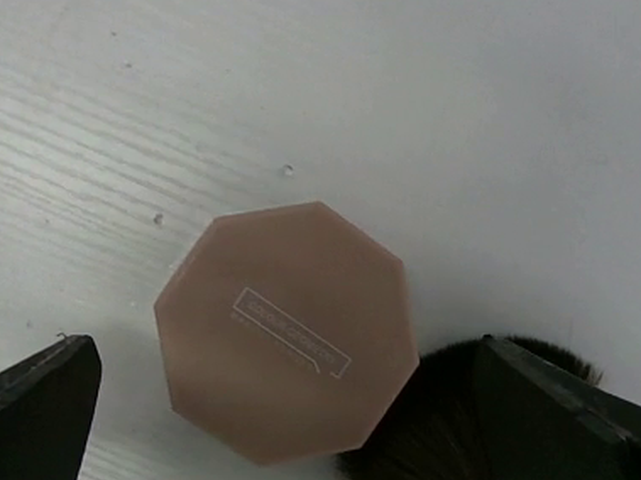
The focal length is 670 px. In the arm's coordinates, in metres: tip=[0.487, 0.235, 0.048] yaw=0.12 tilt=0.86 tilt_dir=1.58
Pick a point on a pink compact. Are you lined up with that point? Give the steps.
Pink compact: pixel (288, 293)
Going straight down, the gripper lands at: (275, 341)
Error right in the image ≈ 0.003 m
Error up in the image ≈ 0.012 m
Image right, in the arm's axes = (cos(yaw), sin(yaw)) = (cos(0.12), sin(0.12)) = (0.993, 0.120)
Image up, in the arm's axes = (-sin(yaw), cos(yaw)) = (-0.120, 0.993)
Move = error right × image right + error up × image up = 0.003 × (0.993, 0.120) + 0.012 × (-0.120, 0.993) = (0.002, 0.012) m
Target = tip + move = (0.487, 0.235) + (0.002, 0.012) = (0.489, 0.247) m
Distance to move = √(0.002² + 0.012²) = 0.012 m
Lined up (within 0.02 m)? 0.012 < 0.02, so yes
